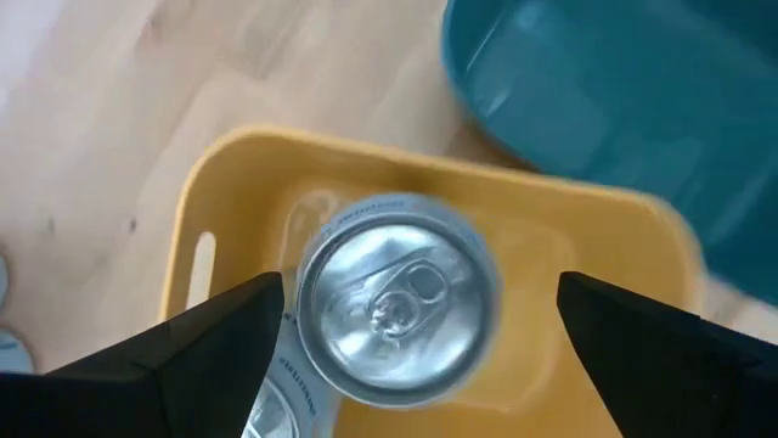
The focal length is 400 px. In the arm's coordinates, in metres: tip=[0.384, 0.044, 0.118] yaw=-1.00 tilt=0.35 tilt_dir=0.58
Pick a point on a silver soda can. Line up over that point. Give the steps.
Silver soda can: pixel (298, 400)
Spot straight below the gripper: (428, 290)
Offset right in the image ≈ -0.038 m
Offset up in the image ≈ -0.034 m
Image right, in the arm's axes = (cos(yaw), sin(yaw)) = (cos(-1.00), sin(-1.00)) = (0.540, -0.841)
Image up, in the arm's axes = (-sin(yaw), cos(yaw)) = (0.841, 0.540)
Move = offset right × image right + offset up × image up = -0.038 × (0.540, -0.841) + (-0.034) × (0.841, 0.540) = (-0.049, 0.014) m
New position = tip + move = (0.384, 0.044) + (-0.049, 0.014) = (0.335, 0.058) m
Length of the move = √((-0.049)² + 0.014²) = 0.051 m
Already lined up (within 0.02 m)? 0.051 ≥ 0.02, so no
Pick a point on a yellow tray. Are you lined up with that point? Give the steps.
Yellow tray: pixel (561, 236)
Spot straight below the gripper: (428, 290)
Offset right in the image ≈ 0.083 m
Offset up in the image ≈ 0.009 m
Image right, in the arm's axes = (cos(yaw), sin(yaw)) = (cos(-1.00), sin(-1.00)) = (0.540, -0.841)
Image up, in the arm's axes = (-sin(yaw), cos(yaw)) = (0.841, 0.540)
Move = offset right × image right + offset up × image up = 0.083 × (0.540, -0.841) + 0.009 × (0.841, 0.540) = (0.052, -0.065) m
New position = tip + move = (0.384, 0.044) + (0.052, -0.065) = (0.436, -0.021) m
Length of the move = √(0.052² + (-0.065)²) = 0.083 m
Lined up (within 0.02 m)? 0.083 ≥ 0.02, so no
